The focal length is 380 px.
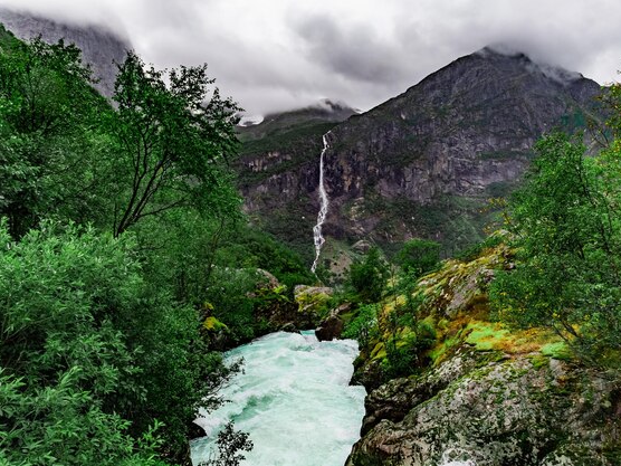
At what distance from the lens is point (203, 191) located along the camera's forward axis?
69.4ft

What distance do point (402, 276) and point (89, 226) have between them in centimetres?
2226

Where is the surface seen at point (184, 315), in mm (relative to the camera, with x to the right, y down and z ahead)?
(-6300, 4157, 19306)

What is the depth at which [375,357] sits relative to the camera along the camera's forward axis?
29.4 m

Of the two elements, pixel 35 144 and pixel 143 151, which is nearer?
pixel 35 144

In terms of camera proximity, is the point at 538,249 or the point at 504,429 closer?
the point at 538,249

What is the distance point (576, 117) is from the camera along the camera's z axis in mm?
30130

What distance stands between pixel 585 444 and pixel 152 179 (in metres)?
21.2

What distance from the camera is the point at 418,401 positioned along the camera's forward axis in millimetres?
18540

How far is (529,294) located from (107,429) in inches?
475

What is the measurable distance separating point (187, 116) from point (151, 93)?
1.84 m

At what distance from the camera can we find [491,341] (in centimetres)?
1993

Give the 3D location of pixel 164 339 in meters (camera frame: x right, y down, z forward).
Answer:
(-5.35, 3.91, 14.16)

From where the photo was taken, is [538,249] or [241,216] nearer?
[538,249]

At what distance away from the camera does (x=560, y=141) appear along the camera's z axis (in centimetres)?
1217

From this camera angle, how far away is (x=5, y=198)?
11.2 m

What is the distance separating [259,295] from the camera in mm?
67335

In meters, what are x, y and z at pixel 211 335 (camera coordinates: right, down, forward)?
(-10.10, 10.54, 39.27)

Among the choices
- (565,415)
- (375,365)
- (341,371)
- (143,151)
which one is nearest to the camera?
(565,415)

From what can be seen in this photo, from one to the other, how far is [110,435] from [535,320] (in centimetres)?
1244

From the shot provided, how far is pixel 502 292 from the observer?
1331 centimetres

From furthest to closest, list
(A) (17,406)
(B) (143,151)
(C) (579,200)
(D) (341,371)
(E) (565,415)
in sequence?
(D) (341,371) > (B) (143,151) > (E) (565,415) > (C) (579,200) > (A) (17,406)

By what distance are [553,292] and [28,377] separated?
13.5 meters
